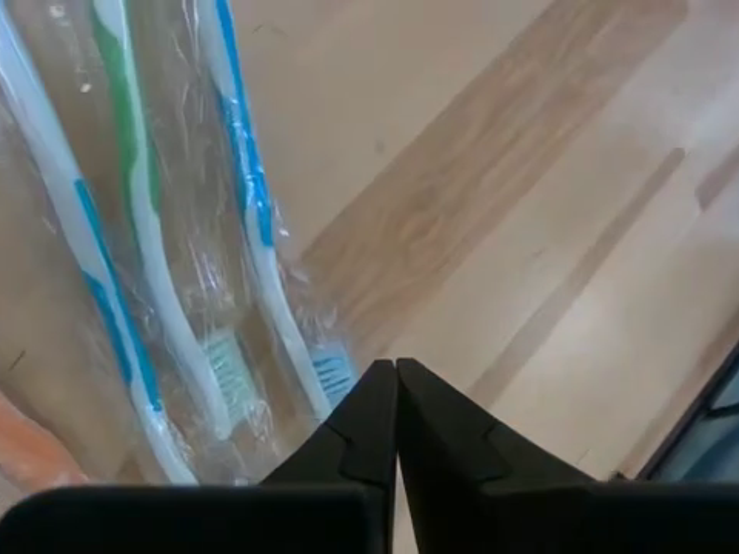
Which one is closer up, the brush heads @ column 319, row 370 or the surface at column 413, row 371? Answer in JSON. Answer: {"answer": "surface at column 413, row 371"}
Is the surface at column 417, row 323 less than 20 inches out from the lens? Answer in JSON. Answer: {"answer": true}
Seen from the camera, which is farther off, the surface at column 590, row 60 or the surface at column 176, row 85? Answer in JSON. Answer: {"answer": "surface at column 590, row 60"}
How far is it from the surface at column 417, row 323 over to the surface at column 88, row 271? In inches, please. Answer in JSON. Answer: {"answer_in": 4}
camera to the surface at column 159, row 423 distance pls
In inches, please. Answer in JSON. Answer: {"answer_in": 5}
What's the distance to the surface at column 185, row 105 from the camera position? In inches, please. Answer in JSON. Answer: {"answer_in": 5}
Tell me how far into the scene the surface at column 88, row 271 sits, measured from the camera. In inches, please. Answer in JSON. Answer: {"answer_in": 5}
